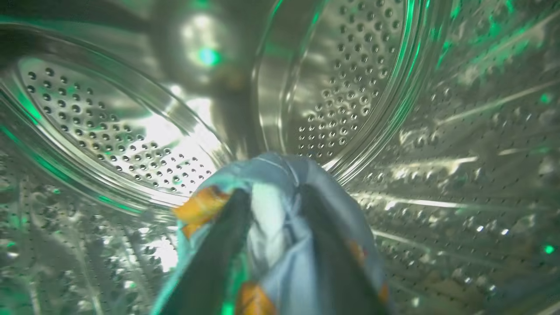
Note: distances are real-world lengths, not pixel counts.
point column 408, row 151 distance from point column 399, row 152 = 0.4 in
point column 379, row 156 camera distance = 11.2 in
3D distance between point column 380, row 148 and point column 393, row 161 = 0.9 in
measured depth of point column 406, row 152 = 10.1 in
